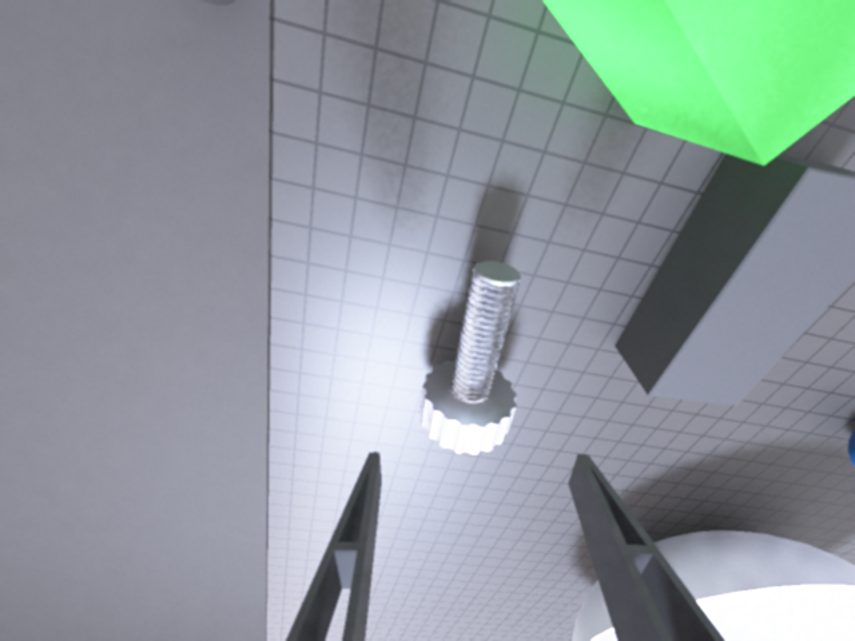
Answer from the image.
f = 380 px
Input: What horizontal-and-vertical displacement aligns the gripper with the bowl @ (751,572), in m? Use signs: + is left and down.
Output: [-0.156, 0.123]
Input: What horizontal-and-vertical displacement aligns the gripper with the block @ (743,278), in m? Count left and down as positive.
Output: [-0.080, -0.046]
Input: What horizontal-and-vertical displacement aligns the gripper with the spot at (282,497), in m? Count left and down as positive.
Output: [0.102, 0.116]
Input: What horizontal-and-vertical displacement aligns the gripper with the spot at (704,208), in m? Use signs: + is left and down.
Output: [-0.078, -0.060]
